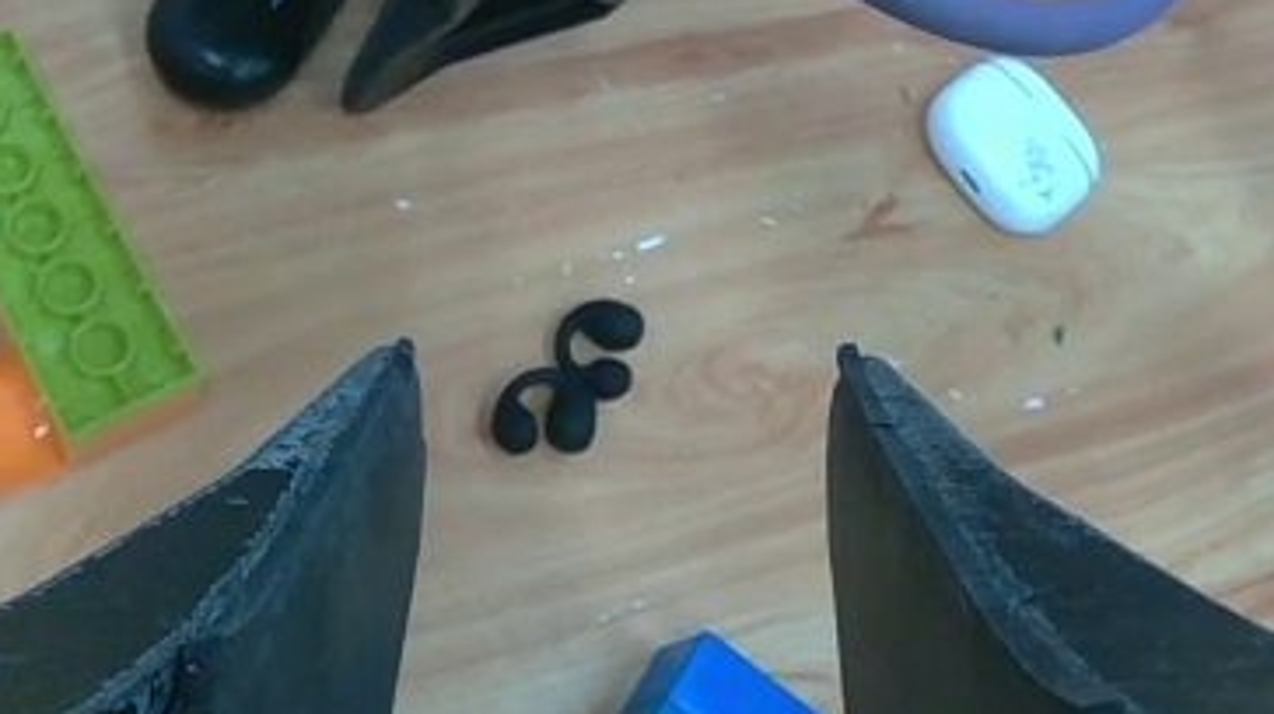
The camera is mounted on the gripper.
- Judging by the image, how wide do you think the white charging case is (inches)? Use a full sentence.
- Side to side, the width of the white charging case is about 2.1 inches.
